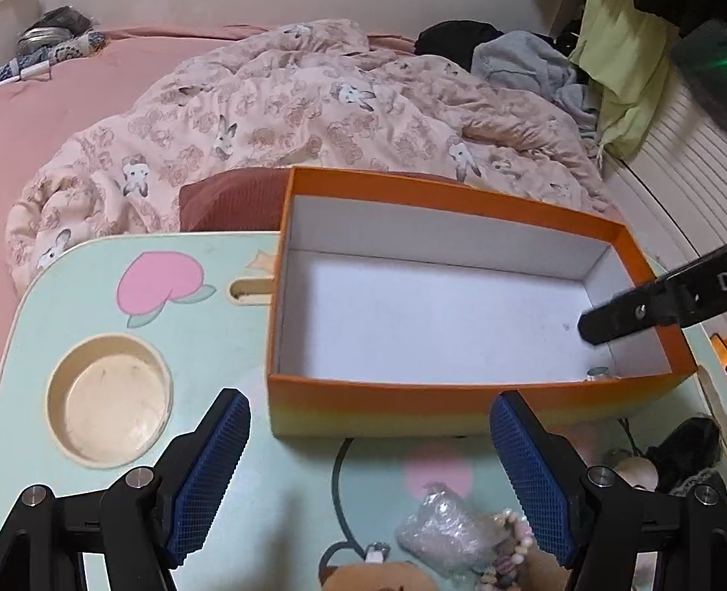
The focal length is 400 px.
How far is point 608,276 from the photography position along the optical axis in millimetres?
278

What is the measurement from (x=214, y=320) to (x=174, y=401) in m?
0.056

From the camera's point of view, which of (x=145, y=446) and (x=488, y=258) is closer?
(x=145, y=446)

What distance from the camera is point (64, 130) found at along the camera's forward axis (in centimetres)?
60.4

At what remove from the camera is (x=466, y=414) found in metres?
0.174

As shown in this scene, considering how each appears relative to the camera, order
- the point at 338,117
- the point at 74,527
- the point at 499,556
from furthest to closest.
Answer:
the point at 338,117, the point at 499,556, the point at 74,527

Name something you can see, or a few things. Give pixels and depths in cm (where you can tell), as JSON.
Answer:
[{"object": "crumpled clear wrapper", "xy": [445, 530]}, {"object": "bead bracelet", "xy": [506, 562]}, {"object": "rumpled quilt", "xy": [305, 117], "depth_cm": 55.0}, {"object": "orange box", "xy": [461, 410], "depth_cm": 17.0}, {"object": "mint lap table", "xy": [253, 494], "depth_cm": 17.3}]

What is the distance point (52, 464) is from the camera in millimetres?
152

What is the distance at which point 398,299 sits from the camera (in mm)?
263

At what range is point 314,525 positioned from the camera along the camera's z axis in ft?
0.554

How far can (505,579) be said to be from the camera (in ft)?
0.476

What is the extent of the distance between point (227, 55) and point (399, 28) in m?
0.670

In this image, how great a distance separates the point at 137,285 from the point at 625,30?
3.807ft

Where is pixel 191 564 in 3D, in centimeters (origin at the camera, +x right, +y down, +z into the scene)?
(-8.1, 12.7, 14.4)

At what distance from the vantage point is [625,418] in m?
0.234

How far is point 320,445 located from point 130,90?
94.5 centimetres

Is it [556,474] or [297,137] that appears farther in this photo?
[297,137]

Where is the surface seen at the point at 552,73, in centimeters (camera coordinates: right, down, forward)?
(57.3, -67.4, 98.0)
